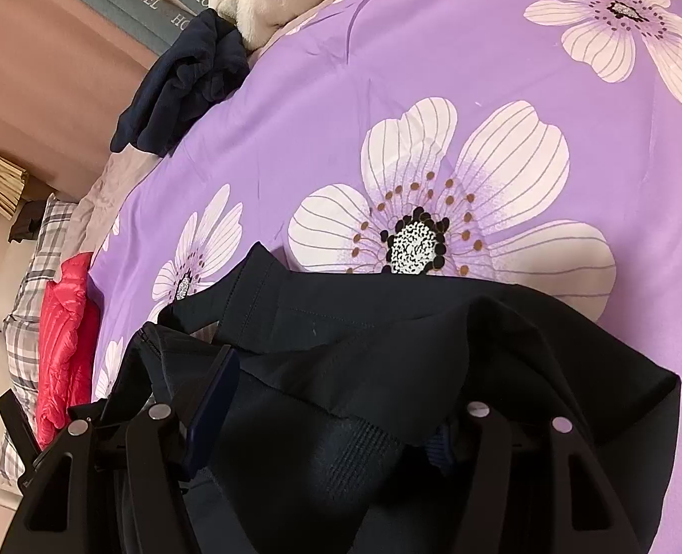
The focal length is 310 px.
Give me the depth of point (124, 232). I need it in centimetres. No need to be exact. 49
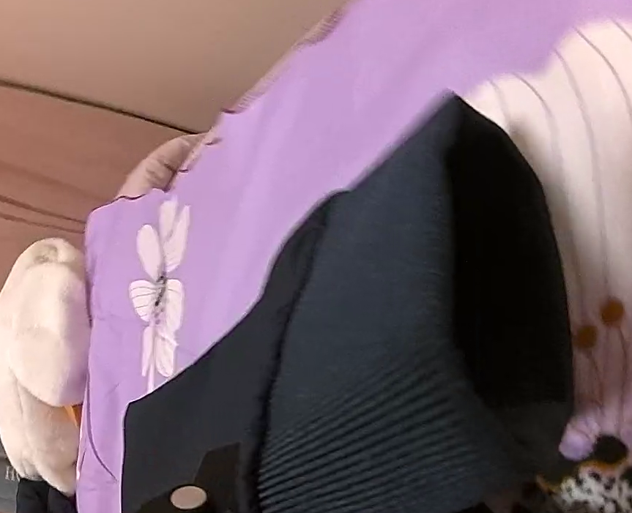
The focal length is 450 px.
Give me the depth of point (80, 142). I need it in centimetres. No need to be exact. 124
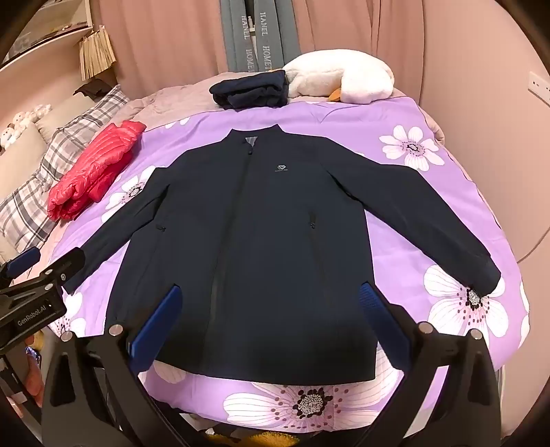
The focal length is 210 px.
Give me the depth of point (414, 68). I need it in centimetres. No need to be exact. 89
